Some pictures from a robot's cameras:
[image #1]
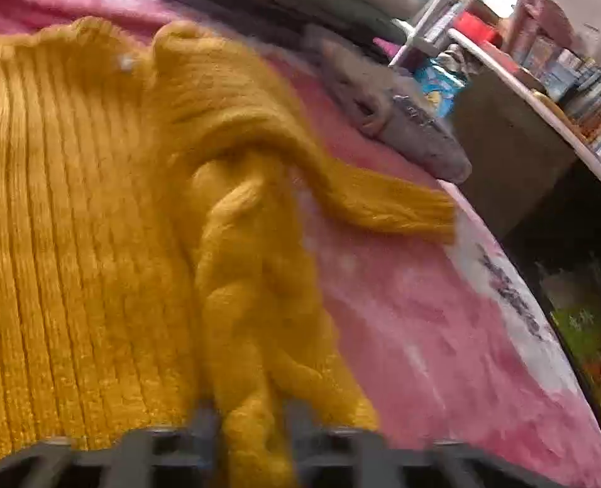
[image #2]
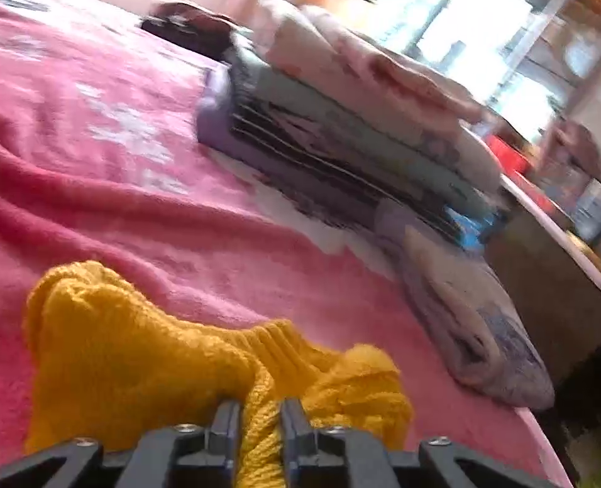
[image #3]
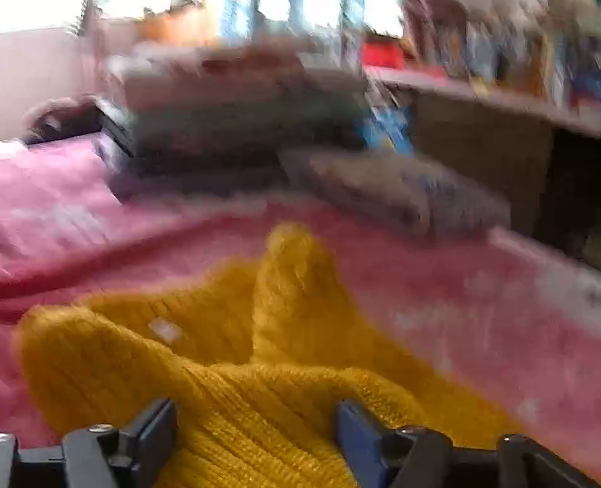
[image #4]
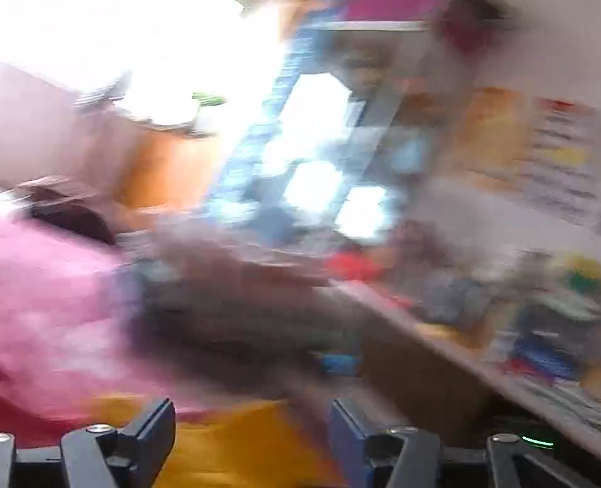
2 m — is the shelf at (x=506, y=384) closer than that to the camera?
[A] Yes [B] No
A
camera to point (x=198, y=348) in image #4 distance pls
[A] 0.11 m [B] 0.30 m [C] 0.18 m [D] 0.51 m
D
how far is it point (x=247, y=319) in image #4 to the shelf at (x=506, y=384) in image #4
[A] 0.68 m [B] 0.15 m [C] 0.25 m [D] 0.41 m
A
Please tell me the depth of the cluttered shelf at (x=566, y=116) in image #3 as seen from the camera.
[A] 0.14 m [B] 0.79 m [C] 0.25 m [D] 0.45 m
B
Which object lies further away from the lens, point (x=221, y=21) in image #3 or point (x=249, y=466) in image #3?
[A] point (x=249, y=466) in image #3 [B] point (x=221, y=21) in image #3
B
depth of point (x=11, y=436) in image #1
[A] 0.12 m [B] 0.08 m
A
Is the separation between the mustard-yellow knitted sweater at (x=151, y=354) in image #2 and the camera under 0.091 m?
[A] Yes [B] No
B
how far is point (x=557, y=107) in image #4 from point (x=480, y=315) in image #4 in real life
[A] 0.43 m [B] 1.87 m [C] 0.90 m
C
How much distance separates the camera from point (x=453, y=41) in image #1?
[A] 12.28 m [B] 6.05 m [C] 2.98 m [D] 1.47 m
D
